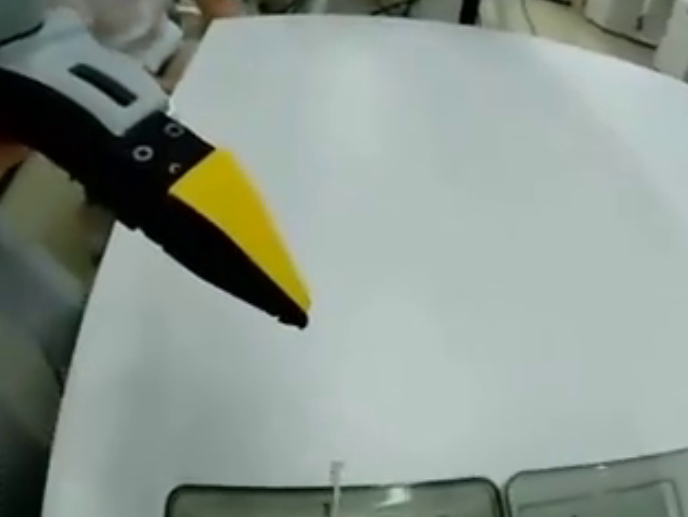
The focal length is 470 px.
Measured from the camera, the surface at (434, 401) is 21.2 cm away.
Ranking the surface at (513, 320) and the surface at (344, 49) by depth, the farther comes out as the surface at (344, 49).
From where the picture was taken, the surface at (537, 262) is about 28.2 cm away.
